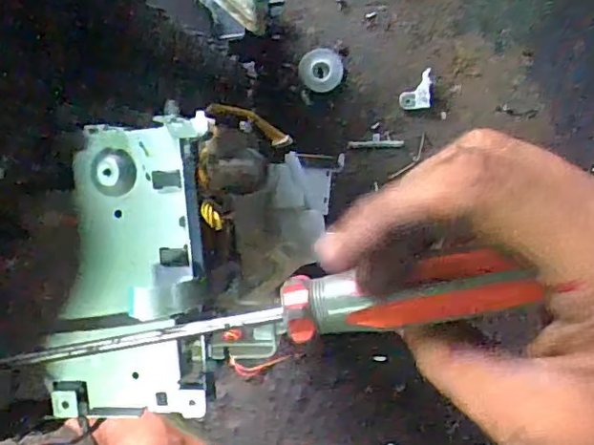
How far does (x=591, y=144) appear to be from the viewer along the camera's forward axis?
56.0cm

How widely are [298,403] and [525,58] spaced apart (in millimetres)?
412

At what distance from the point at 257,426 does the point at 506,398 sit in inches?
18.52

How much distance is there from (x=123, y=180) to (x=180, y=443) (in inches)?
15.55

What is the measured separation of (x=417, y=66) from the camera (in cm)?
56.7

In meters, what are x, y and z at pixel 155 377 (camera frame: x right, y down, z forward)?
(-0.053, 0.058, 0.215)

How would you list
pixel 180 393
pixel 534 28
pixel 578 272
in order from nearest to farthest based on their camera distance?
pixel 578 272, pixel 180 393, pixel 534 28

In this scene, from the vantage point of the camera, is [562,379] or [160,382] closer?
[562,379]

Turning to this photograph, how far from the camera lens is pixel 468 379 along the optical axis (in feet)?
0.570

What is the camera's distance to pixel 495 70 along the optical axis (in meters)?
0.571

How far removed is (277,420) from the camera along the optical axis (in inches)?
23.34

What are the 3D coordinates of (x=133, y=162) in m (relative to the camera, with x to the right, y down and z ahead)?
(-0.059, -0.021, 0.208)

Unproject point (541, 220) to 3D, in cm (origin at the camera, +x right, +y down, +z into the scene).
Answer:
(5.8, -0.1, 13.8)

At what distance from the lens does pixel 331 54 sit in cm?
58.1

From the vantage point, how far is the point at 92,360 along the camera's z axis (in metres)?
0.222

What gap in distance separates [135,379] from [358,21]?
468 millimetres

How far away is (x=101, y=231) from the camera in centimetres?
21.4

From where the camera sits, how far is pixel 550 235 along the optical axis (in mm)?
138

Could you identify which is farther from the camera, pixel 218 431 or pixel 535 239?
pixel 218 431

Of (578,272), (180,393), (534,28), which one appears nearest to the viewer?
(578,272)

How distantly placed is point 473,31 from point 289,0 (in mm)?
185

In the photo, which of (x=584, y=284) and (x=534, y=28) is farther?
(x=534, y=28)

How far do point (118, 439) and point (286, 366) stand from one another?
0.172 m
